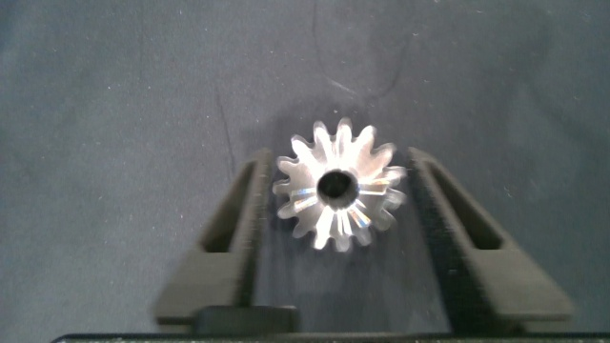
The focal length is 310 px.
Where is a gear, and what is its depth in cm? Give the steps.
Pixel: (358, 174)
Opposite edges: (274, 184), (396, 184)
Apparent size = 396 − 274 = 122 px
Actual size ≈ 5.0 cm
Distance = focal length × actual size / apparent size = 310 × 5.0 / 122 = 12.7 cm
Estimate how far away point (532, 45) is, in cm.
13.8
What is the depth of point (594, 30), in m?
0.137
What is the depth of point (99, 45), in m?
0.146
